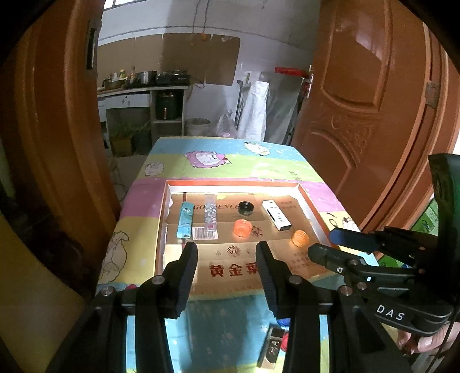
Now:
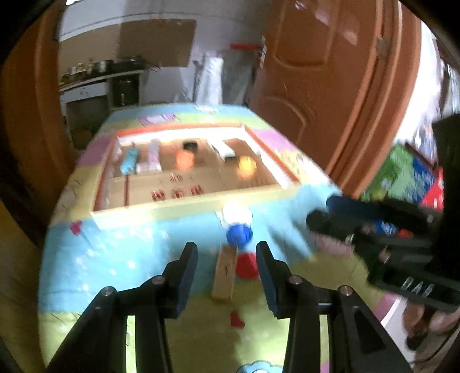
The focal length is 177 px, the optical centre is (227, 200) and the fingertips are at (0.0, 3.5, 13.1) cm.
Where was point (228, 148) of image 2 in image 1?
[282, 215]
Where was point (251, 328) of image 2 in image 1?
out of view
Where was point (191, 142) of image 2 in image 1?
[246, 201]
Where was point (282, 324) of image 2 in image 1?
out of view
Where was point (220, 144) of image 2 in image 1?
[275, 209]
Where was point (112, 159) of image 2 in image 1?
[164, 215]
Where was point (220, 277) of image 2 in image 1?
[268, 355]
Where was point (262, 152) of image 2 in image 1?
[313, 218]
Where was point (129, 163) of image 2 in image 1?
[185, 227]
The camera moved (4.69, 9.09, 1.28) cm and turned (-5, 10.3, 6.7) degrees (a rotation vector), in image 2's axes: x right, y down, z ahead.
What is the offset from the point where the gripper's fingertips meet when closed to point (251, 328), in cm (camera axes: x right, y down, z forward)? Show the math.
In image 1: out of view, so can't triangulate
Depth by eye: about 13.6 cm
Right of the camera: about 2.3 cm
Down from the camera: about 12.2 cm
From the fingertips = (right, down, depth) - fingertips = (2.3, 12.2, 13.6) - (0.0, 3.5, 13.1) = (2.3, 8.7, 0.5) cm
Between the fingers? no
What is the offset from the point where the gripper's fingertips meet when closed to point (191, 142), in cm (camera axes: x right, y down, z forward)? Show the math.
In image 1: (246, 201)
Lens distortion: too large to triangulate
Depth by eye: about 33.1 cm
Right of the camera: about -7.3 cm
Down from the camera: about -11.6 cm
From the fingertips = (right, down, depth) - fingertips = (-7.3, -11.6, 33.1) - (0.0, 3.5, 13.1) = (-7.3, -15.1, 20.0) cm
Between the fingers? no
